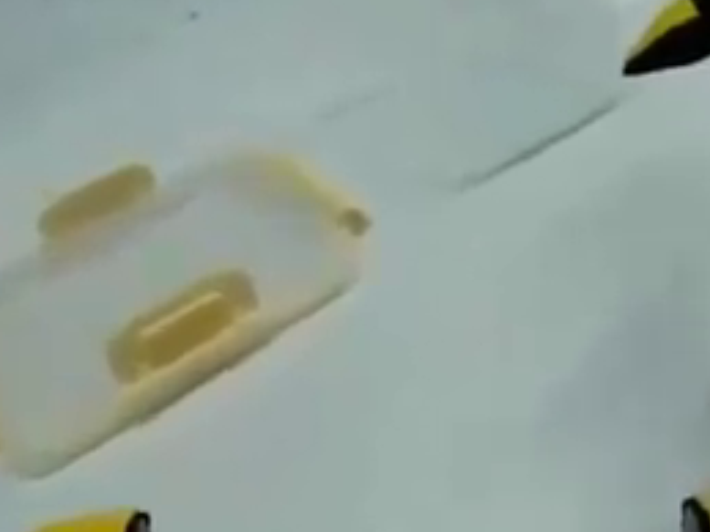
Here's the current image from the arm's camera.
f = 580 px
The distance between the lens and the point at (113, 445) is 19.4 centimeters.
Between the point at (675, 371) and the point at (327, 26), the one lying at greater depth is the point at (327, 26).
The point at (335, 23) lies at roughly 47.4 centimeters from the camera.
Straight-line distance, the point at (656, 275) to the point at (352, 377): 14.7 centimeters.
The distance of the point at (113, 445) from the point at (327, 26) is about 39.2 centimeters.
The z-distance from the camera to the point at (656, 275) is 24.4 centimeters.
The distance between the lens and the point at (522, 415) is 19.8 centimeters.
